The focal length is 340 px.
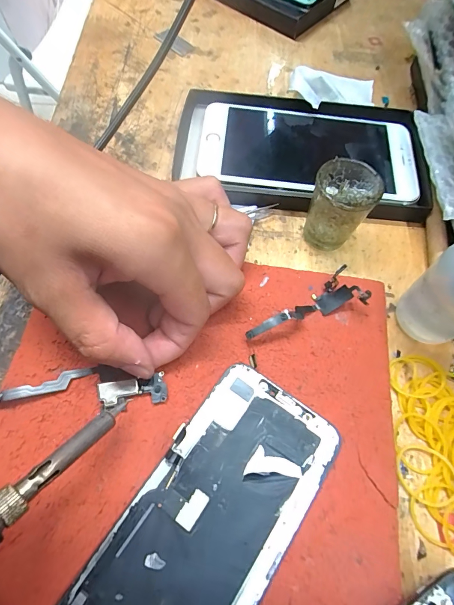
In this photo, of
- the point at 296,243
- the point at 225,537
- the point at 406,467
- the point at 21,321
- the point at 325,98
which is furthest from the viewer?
the point at 325,98

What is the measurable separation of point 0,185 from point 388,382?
0.20 meters

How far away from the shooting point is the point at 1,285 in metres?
0.20

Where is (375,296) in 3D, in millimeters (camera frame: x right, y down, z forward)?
(90, -4, 206)

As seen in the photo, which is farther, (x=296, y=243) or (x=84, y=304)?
(x=296, y=243)

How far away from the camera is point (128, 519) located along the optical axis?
154mm

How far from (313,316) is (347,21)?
0.998 ft

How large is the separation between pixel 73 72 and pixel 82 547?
1.116 feet

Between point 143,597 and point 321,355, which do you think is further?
point 321,355

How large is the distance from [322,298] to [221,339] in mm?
64

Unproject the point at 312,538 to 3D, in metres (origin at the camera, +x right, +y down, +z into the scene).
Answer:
(0.039, 0.107, 0.156)

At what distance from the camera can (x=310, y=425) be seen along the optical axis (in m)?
0.17

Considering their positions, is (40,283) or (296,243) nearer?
(40,283)

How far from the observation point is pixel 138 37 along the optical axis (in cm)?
31.4

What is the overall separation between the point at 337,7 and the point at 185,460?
0.41 meters

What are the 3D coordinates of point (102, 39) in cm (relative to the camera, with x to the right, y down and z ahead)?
(-11.2, -23.8, 30.8)

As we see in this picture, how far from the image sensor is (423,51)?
9.55 inches

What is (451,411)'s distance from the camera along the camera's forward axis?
18.1cm

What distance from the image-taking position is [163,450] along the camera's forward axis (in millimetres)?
169

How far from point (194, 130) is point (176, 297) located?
0.605 feet

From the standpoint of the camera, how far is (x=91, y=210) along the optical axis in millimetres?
130

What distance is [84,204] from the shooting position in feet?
0.43

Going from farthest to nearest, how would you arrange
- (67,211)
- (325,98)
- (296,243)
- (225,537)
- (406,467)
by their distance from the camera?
1. (325,98)
2. (296,243)
3. (406,467)
4. (225,537)
5. (67,211)
